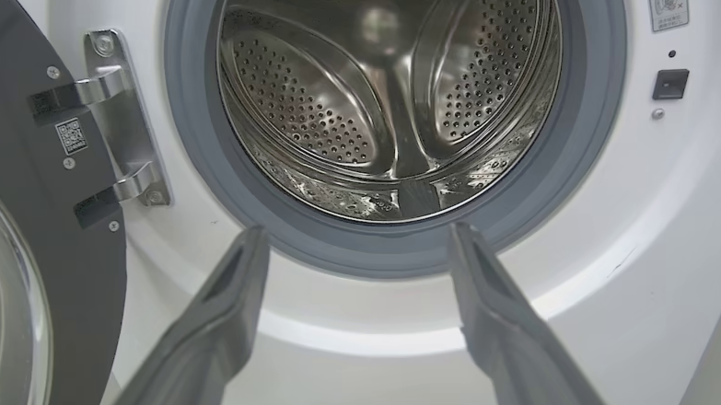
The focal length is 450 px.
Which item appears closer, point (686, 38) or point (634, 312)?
point (686, 38)

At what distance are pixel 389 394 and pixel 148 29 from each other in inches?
16.09

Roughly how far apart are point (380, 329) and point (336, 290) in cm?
6.6

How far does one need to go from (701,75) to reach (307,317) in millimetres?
392

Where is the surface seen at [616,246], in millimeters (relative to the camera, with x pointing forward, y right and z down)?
(398, 227, 39)

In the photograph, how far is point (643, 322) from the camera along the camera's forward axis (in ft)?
1.397

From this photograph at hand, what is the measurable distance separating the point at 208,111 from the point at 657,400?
547mm

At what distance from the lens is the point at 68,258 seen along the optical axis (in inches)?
12.14

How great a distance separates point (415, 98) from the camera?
2.415 feet

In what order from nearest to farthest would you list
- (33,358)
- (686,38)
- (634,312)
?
(33,358)
(686,38)
(634,312)

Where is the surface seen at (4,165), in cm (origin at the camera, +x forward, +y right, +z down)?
(26.5, -20.9, -2.2)

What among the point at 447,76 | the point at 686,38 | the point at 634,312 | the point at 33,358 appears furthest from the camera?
the point at 447,76

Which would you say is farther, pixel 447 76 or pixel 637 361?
pixel 447 76

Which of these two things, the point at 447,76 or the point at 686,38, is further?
the point at 447,76

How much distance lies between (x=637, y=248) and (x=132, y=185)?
42.2cm

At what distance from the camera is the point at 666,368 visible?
458mm

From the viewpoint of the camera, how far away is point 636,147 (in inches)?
14.22

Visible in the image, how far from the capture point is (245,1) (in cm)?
66.8

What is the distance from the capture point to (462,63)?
2.326 ft

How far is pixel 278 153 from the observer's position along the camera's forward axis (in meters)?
0.769

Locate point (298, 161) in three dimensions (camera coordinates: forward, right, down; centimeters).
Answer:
(78.5, -10.6, -7.0)

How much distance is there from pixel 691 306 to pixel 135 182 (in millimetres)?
503

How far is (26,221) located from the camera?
0.280m
